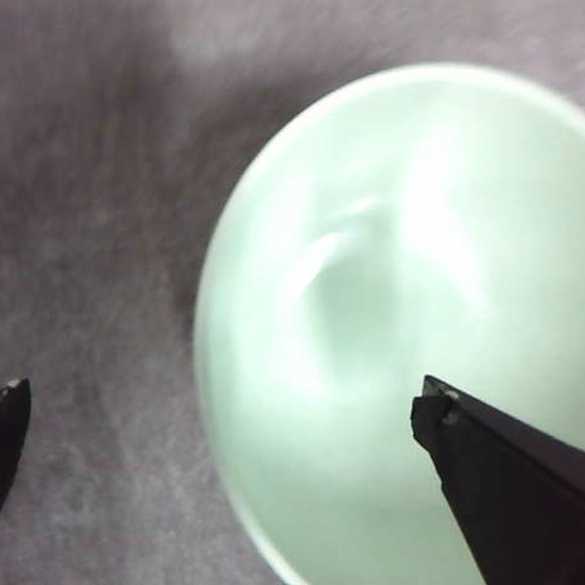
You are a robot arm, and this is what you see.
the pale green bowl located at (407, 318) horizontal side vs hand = right
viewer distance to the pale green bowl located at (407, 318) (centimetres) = 20
